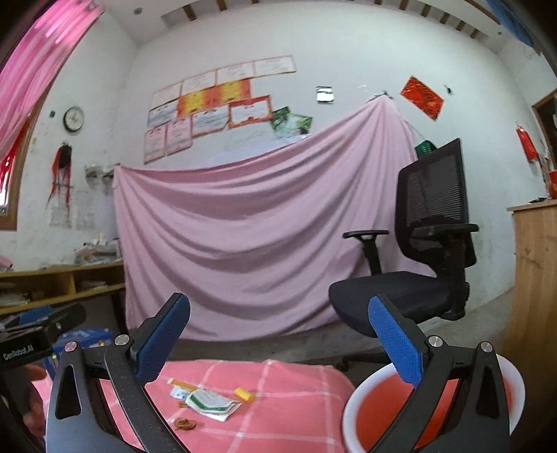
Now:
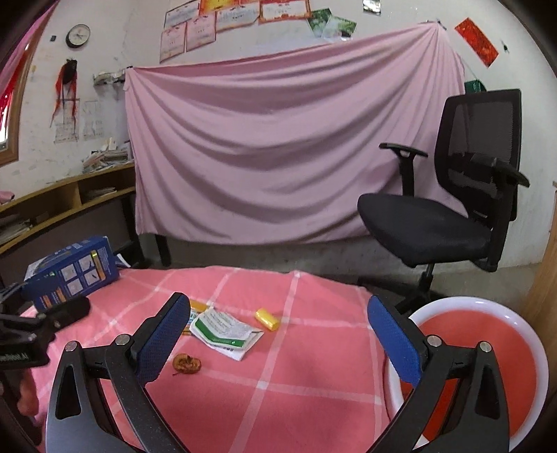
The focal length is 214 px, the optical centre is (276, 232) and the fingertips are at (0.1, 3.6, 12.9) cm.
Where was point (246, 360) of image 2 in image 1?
[229, 421]
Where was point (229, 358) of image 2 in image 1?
[216, 420]
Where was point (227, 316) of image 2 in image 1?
[214, 393]
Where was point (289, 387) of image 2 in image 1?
[260, 434]
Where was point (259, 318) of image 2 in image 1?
[238, 394]
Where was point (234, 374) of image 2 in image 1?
[220, 429]
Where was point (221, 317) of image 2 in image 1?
[210, 394]
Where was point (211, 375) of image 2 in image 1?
[203, 430]
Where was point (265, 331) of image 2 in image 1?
[242, 402]
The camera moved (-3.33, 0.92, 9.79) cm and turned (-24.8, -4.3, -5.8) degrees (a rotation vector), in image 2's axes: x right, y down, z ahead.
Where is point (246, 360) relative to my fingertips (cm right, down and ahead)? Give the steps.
Match in image 1: (229, 421)
Lens distortion: too large to triangulate
Estimated depth ≈ 18.1 cm
Right of the camera ≈ -2.9 cm
Down from the camera ≈ 12.5 cm
From the fingertips = (right, down, depth) - fingertips = (-2.9, 12.5, 18.1) - (0.1, 3.6, 12.9) = (-3.0, 8.9, 5.2) cm
Between the fingers? no
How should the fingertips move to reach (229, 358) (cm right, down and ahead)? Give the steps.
Match in image 1: (216, 420)
Lens distortion: too large to triangulate
Estimated depth ≈ 18.4 cm
Right of the camera ≈ -4.7 cm
Down from the camera ≈ 12.6 cm
From the fingertips = (right, down, depth) - fingertips = (-4.7, 12.6, 18.4) - (0.1, 3.6, 12.9) = (-4.8, 9.0, 5.5) cm
Between the fingers? no
